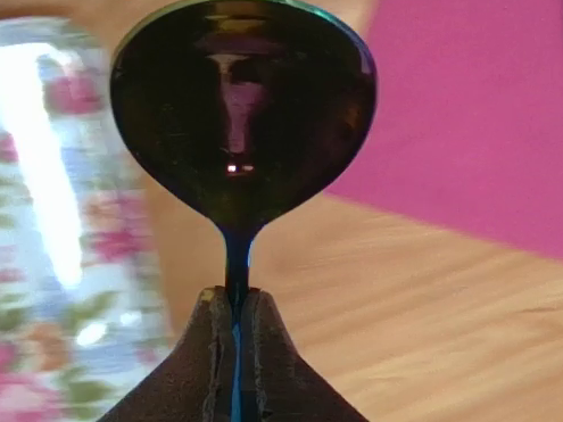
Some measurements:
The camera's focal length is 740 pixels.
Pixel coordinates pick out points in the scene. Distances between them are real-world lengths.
est. distance the spot at [16, 358] to the spot at [135, 92] ... 22.9 cm.
lens-to-spot at [135, 92] distance ... 11.7 cm.
nearest pick (the spot at [236, 38], the spot at [255, 396]) ... The spot at [255, 396].
more remote of the spot at [284, 273] and the spot at [271, 340] ... The spot at [284, 273].
estimated 3D distance, the spot at [255, 396] to the spot at [138, 274] ... 22.8 cm.
the spot at [138, 274] distance to camera ... 31.0 cm.
the spot at [16, 358] camera depth ... 31.0 cm.
Euclidean distance the spot at [236, 38] to the spot at [271, 340] ... 4.7 cm.
